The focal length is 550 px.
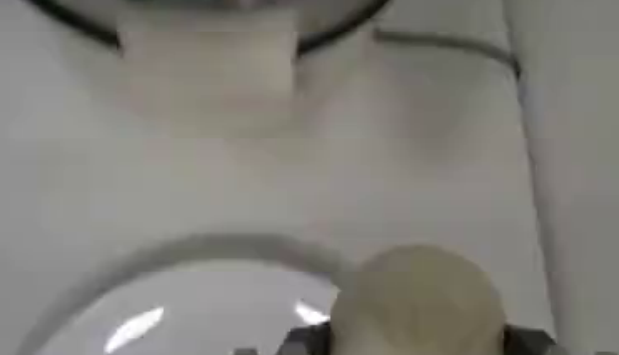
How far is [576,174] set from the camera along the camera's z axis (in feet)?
1.494

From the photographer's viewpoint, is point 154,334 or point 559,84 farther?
point 559,84

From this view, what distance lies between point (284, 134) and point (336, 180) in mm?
57

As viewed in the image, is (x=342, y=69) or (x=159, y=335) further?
(x=342, y=69)

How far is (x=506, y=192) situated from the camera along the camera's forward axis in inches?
18.62

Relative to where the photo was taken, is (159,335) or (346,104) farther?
(346,104)

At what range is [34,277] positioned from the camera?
16.33 inches

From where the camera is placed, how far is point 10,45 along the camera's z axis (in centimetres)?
45.6

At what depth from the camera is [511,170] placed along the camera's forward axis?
479 millimetres

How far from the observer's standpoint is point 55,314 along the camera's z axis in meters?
0.404

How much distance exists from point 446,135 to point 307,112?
0.401 feet

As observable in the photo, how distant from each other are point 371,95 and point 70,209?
250 millimetres

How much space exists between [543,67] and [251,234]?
0.990ft

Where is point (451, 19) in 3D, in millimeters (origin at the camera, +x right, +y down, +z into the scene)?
(132, -146, 508)

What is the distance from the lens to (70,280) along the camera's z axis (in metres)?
0.415

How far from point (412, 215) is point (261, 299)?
0.141m

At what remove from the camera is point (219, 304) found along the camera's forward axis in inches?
16.44

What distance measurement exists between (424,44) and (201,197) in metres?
0.237

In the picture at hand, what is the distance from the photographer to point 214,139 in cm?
45.5

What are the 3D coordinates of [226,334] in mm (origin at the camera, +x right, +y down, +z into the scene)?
(-60, 116, 414)

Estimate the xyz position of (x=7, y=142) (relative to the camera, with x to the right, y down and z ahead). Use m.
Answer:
(-0.216, -0.024, 0.437)
